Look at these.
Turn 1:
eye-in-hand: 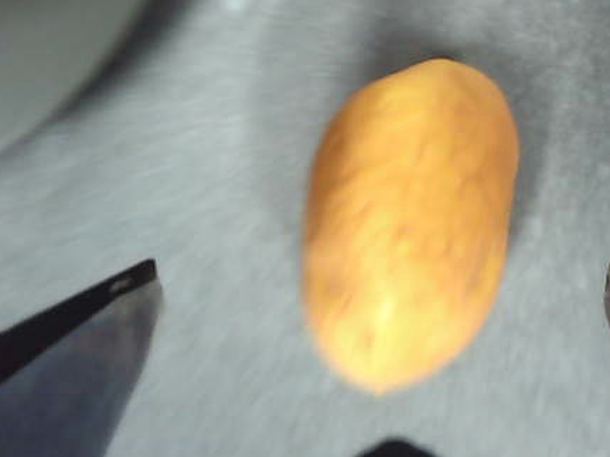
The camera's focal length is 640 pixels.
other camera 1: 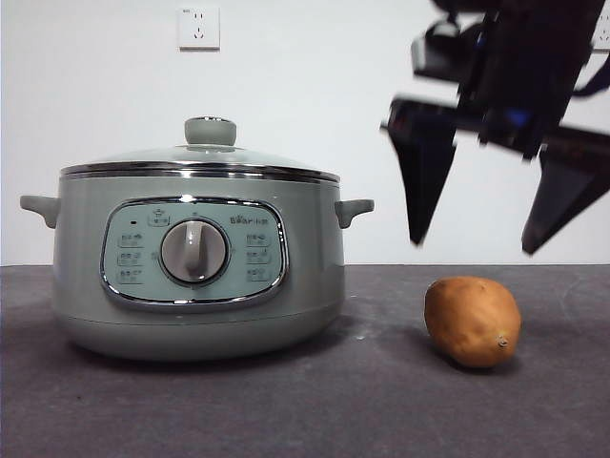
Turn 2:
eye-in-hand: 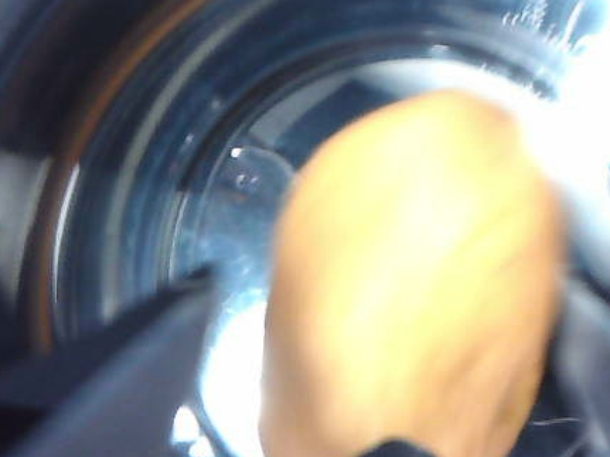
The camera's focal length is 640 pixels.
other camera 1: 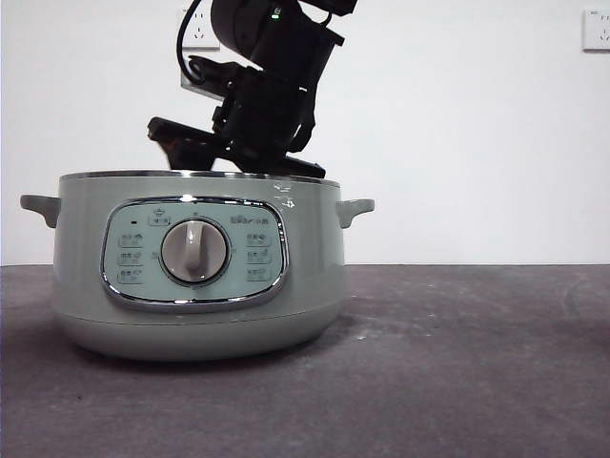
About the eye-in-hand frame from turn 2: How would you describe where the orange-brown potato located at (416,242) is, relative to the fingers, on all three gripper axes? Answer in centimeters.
Right: 0.5cm / up: 2.1cm / back: 2.2cm.

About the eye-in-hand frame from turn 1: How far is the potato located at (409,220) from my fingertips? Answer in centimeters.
2.5cm.

